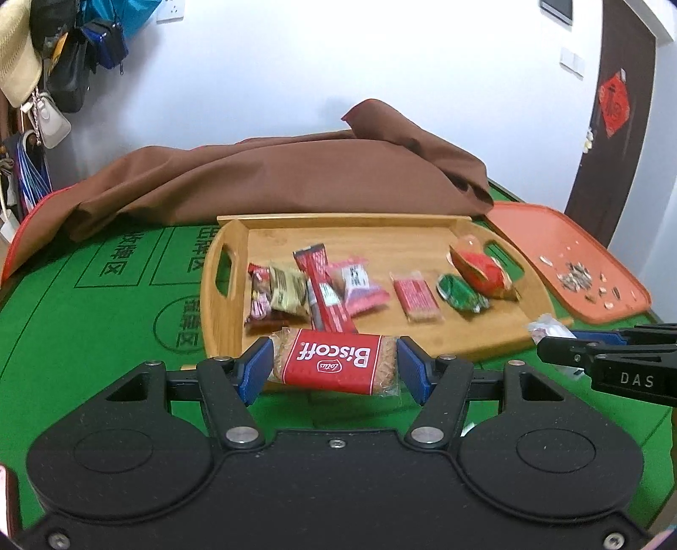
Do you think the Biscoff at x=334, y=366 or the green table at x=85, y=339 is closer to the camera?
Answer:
the Biscoff
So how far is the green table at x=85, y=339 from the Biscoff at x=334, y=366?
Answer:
26.0 centimeters
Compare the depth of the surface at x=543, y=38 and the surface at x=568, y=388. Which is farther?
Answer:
the surface at x=543, y=38
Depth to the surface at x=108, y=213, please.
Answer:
34.9 centimeters
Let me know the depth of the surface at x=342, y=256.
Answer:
37.1 centimeters
